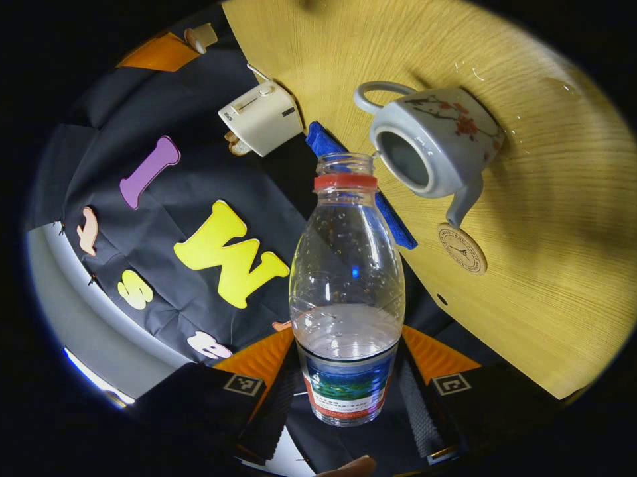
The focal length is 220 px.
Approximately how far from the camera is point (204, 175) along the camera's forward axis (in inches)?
23.04

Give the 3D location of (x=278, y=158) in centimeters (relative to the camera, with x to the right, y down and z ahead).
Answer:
(-12.9, -27.2, 58.7)

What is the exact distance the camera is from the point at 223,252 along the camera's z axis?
65.1 cm

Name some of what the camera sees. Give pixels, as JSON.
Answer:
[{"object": "clear plastic water bottle", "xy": [347, 291]}]

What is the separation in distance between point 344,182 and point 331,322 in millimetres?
69

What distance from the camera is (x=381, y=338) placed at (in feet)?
0.275

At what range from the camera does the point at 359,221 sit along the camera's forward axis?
3.46 inches

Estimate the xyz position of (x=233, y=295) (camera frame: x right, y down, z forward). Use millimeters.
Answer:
(-318, 232, 699)

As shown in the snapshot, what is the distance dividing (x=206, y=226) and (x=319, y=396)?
0.675 meters

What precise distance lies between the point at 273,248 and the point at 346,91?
52.5cm

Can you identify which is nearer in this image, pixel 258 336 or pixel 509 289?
pixel 509 289

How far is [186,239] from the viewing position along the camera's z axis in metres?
0.650

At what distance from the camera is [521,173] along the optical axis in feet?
0.293

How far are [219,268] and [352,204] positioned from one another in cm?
69.8

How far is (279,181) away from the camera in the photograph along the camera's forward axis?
600 millimetres

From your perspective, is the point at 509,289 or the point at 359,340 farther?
the point at 509,289

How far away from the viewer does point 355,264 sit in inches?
3.29

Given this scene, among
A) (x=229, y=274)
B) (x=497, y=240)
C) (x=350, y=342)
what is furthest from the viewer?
(x=229, y=274)
